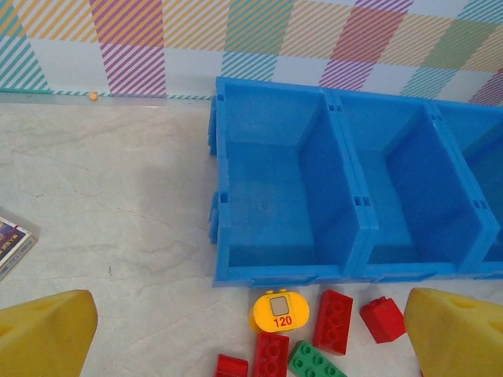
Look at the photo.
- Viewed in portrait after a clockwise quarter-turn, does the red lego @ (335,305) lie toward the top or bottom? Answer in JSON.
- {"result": "bottom"}
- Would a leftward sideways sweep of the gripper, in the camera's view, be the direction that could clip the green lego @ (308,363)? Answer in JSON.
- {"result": "no"}
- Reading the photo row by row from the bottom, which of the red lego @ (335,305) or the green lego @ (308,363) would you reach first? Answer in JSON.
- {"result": "the green lego"}
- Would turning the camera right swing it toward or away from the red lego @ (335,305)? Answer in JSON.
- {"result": "toward"}
